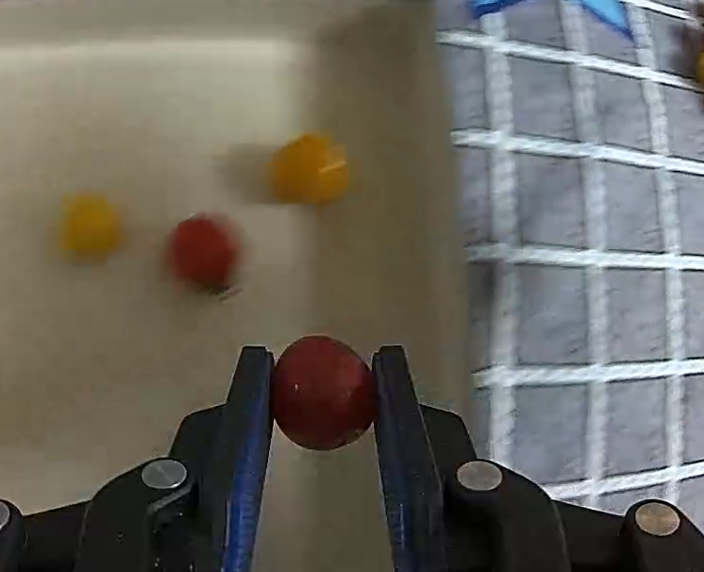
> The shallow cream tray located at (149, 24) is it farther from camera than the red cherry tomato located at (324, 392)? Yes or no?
Yes
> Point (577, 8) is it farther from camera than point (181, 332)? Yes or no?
Yes
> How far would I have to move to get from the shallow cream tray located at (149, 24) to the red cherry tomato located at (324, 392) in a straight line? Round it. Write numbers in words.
Six inches
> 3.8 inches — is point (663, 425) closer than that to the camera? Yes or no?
No
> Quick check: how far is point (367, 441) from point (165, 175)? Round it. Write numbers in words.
Four inches
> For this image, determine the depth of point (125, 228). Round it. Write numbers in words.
Seven inches
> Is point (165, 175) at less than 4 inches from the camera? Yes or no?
No
